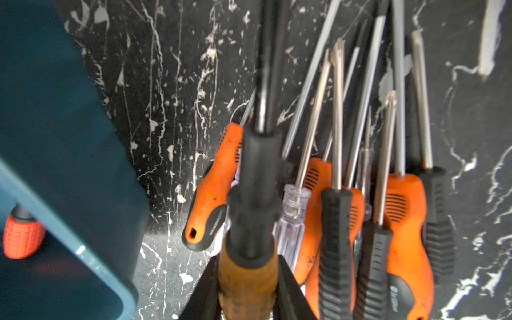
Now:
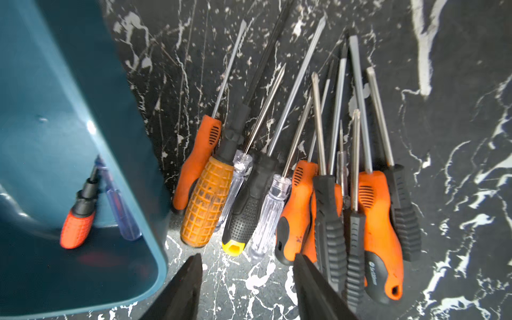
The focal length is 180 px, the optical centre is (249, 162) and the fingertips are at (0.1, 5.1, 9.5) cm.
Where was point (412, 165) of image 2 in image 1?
[453, 167]
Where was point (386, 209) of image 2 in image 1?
[419, 225]
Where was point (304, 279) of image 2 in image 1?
out of view
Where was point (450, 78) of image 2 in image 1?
out of view
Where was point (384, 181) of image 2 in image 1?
[420, 189]
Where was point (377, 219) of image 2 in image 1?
[407, 237]
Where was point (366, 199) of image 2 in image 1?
[395, 210]
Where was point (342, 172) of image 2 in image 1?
[365, 176]
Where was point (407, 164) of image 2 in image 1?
[448, 167]
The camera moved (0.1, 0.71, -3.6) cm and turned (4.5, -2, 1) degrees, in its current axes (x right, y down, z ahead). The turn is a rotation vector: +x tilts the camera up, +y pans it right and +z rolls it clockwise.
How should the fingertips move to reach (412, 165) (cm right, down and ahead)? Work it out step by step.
Same point in image 1: (453, 167)
Lens distortion: small
Without the rotation = (453, 167) rotated by (-4.5, 2, -1) degrees = (469, 178)
Disparity in x = 469 - 412 = 57 px
Pixels from centre = 469 - 249 = 220 px
Depth = (focal length * move right - pixels from centre * move ahead) / disparity = (180 * 0.1 - 220 * (-3.6)) / 57 = (18 - (-792)) / 57 = 810 / 57 = 14.2 cm
Right of the camera ≈ 13.0 cm
Down from the camera ≈ 0.3 cm
From the fingertips = (right, down, depth) - fingertips = (13.0, 0.3, 14.2) - (0.1, 5.1, 9.5) = (12.9, -4.8, 4.7) cm
Is that point where the fingertips would close? no
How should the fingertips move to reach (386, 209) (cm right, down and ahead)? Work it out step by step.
Same point in image 1: (419, 225)
Lens distortion: small
Without the rotation = (419, 225) rotated by (-4.5, 2, -1) degrees = (438, 241)
Disparity in x = 438 - 386 = 52 px
Pixels from centre = 438 - 249 = 189 px
Depth = (focal length * move right - pixels from centre * move ahead) / disparity = (180 * 0.1 - 189 * (-3.6)) / 52 = (18 - (-680.4)) / 52 = 698.4 / 52 = 13.4 cm
Right of the camera ≈ 10.3 cm
Down from the camera ≈ 3.3 cm
From the fingertips = (right, down, depth) - fingertips = (10.3, 3.3, 13.4) - (0.1, 5.1, 9.5) = (10.2, -1.8, 3.9) cm
Is that point where the fingertips would close? no
